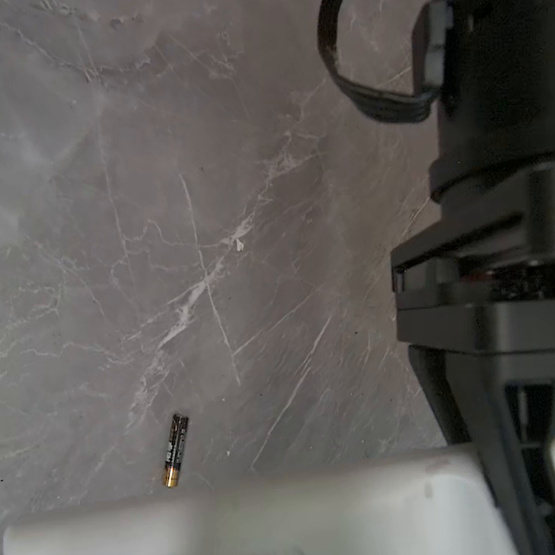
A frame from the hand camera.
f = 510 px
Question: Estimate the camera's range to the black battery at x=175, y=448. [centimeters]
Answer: 33.7 cm.

